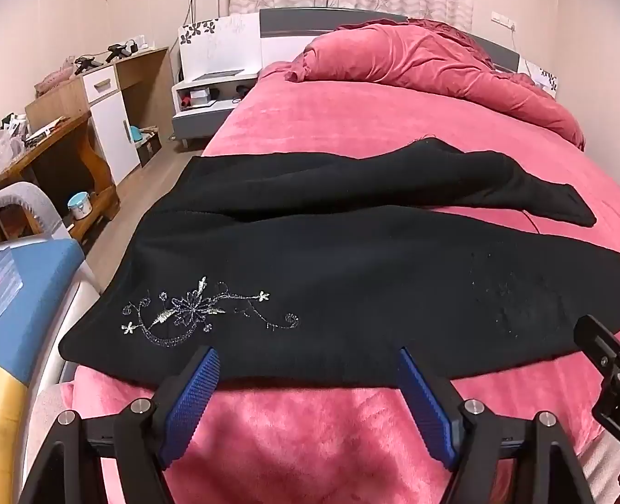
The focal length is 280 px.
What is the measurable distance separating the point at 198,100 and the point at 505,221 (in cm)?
182.3

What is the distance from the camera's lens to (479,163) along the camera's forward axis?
0.350 m

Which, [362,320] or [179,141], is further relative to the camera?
[179,141]

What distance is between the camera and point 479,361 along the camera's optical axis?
220mm

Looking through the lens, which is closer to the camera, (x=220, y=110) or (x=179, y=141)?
(x=220, y=110)

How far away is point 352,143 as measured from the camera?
51.0 cm

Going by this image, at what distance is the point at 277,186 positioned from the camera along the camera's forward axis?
31.8cm

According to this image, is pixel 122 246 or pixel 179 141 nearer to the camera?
pixel 122 246

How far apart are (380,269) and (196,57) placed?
2020 millimetres

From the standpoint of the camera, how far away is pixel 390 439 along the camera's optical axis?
0.173m

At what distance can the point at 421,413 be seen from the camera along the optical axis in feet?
0.260

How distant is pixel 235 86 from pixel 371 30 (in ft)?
3.235

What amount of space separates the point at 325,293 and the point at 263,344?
2.94 inches

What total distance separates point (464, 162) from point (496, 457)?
0.387m

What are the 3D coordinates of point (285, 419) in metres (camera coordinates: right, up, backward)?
(-0.018, -0.126, -0.186)

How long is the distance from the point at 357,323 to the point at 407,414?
9.0 cm

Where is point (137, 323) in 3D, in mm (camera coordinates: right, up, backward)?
(-154, -62, -212)

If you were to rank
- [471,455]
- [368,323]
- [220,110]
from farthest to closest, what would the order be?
[220,110]
[368,323]
[471,455]

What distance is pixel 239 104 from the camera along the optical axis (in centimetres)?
81.8

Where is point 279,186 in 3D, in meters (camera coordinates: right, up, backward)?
(-0.035, 0.075, -0.318)

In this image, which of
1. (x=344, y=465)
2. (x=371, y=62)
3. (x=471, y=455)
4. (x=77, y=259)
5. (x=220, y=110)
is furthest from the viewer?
(x=220, y=110)

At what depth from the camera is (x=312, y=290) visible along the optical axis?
25.6cm

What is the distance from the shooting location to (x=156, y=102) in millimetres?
1727
